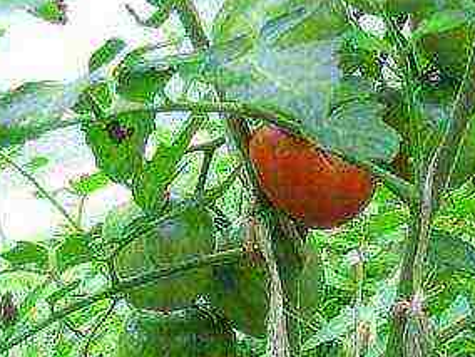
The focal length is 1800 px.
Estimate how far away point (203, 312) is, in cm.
98.3
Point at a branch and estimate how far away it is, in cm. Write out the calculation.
Location: (258, 116)
Edges: (54, 126), (415, 190)
Size in the image = √((415 − 54)² + (190 − 126)²) = 367 px
Physical size ≈ 15.0 cm
Depth = focal length × physical size ÷ size in the image = 1800 × 15.0 ÷ 367 = 73.6 cm
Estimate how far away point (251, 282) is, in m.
0.923
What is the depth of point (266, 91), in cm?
64.5
